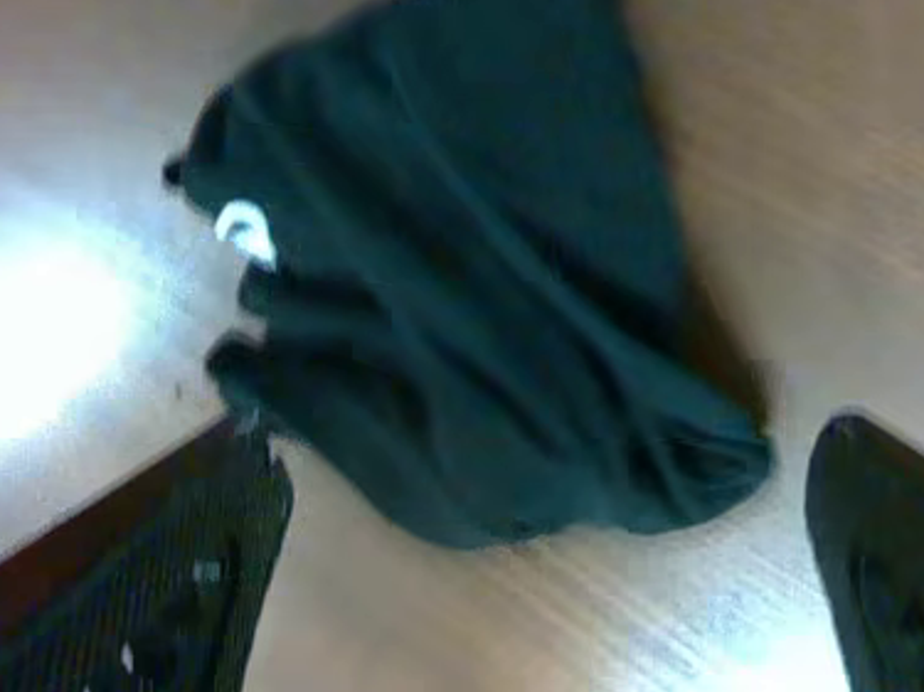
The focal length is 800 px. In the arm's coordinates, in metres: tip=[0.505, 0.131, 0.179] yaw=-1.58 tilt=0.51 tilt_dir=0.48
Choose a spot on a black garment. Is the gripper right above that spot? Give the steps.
Black garment: at (432, 139)
Where the gripper would land: (669, 375)
Gap right in the picture ≈ -0.068 m
Gap up in the picture ≈ 0.068 m
Picture right, in the arm's axes = (cos(yaw), sin(yaw)) = (cos(-1.58), sin(-1.58)) = (-0.009, -1.000)
Picture up, in the arm's axes = (-sin(yaw), cos(yaw)) = (1.000, -0.009)
Move = gap right · picture right + gap up · picture up = -0.068 · (-0.009, -1.000) + 0.068 · (1.000, -0.009) = (0.069, 0.067) m
Goal = tip + move = (0.505, 0.131) + (0.069, 0.067) = (0.574, 0.198) m
Length of the move = √(0.069² + 0.067²) = 0.096 m
Lined up (within 0.02 m)? 0.096 ≥ 0.02, so no
